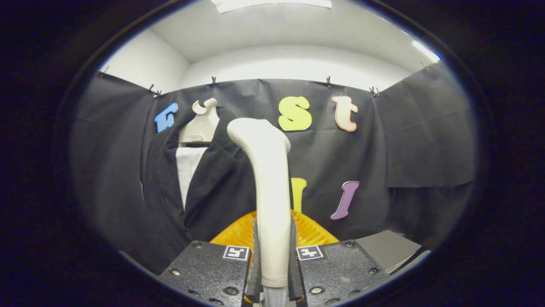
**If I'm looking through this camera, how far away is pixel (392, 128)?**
~0.628 metres.

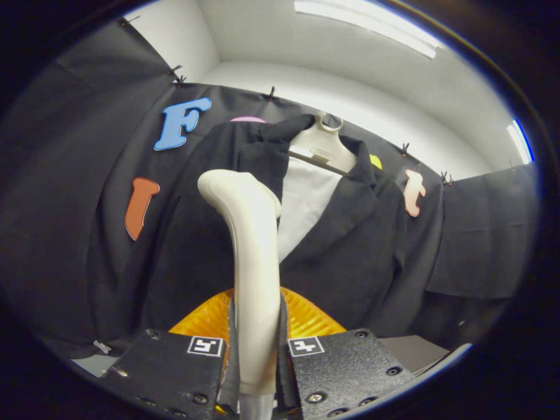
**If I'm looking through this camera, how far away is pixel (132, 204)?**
~0.645 metres.

